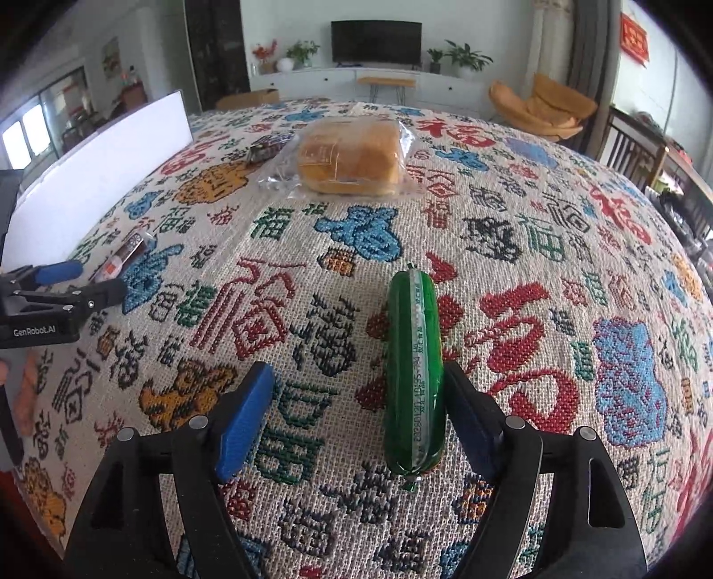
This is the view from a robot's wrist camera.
Report the depth value at the point at column 273, row 251. -> I'd say 17.0 cm.
I want to know how far the point at column 186, row 209 is from the camera. -> It's about 21.5 cm away.
Estimate, in the real 3D scene, the distance from the point at column 264, row 222 to the point at column 166, row 402. -> About 13.8 cm.
